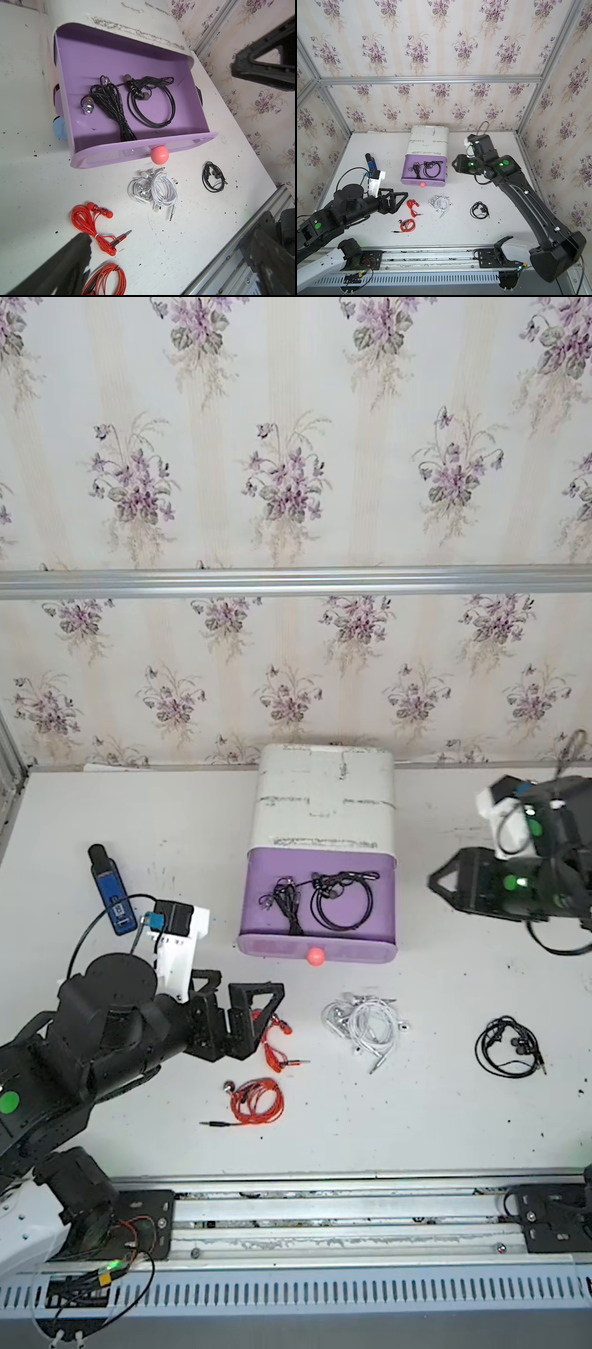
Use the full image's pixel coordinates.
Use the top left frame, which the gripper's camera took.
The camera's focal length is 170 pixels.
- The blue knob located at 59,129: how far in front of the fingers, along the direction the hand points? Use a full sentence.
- Projected onto the approach axis, the distance from the fingertips to the blue knob located at 59,129 comes to 20.4 centimetres.
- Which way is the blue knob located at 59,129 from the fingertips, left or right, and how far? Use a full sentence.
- To line the gripper up with the blue knob located at 59,129, it needs to move 19.2 centimetres left.
